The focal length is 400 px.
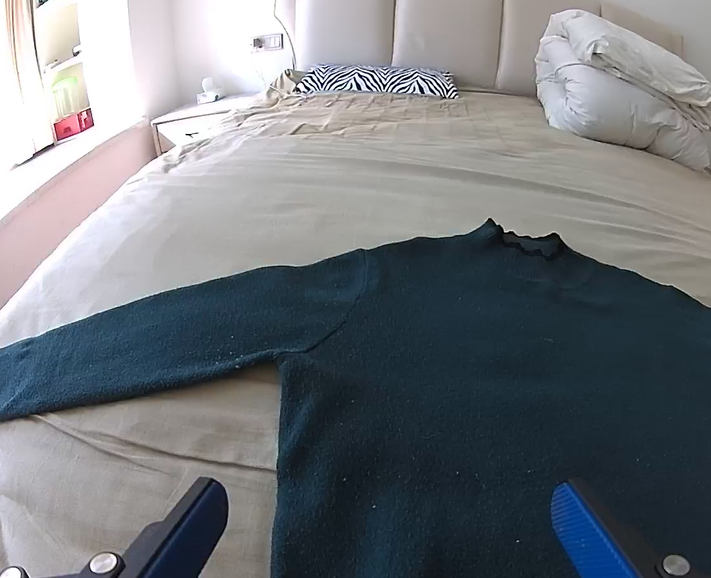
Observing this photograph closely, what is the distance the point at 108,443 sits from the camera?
23.9 centimetres

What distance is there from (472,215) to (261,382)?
1.186 feet

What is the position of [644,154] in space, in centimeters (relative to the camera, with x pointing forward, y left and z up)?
(97.3, -90.2, 49.1)

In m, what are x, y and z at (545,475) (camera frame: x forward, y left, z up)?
(0.213, -0.124, -0.118)

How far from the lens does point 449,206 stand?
530mm

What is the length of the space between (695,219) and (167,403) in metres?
0.97

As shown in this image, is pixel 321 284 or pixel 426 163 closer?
pixel 321 284

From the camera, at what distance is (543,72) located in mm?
1316

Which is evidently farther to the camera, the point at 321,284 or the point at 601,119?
the point at 601,119

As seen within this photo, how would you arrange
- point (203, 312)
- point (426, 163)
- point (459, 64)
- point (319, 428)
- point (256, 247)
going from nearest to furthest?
point (319, 428) < point (203, 312) < point (256, 247) < point (426, 163) < point (459, 64)

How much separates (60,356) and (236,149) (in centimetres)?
58.6

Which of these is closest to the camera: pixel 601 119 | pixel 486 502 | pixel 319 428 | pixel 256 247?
pixel 486 502

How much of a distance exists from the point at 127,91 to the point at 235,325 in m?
1.94

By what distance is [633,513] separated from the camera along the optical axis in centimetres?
18.0

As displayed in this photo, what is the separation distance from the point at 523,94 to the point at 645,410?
1.66m

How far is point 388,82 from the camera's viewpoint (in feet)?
4.48

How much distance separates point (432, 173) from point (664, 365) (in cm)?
46.9

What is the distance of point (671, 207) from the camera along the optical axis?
636 mm

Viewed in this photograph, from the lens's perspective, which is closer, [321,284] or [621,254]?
[321,284]

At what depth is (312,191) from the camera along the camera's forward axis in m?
0.57

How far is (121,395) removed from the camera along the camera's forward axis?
0.27 m

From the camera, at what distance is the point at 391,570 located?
172mm

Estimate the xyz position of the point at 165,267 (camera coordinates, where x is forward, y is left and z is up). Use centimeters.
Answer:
(41.8, 21.8, 3.2)
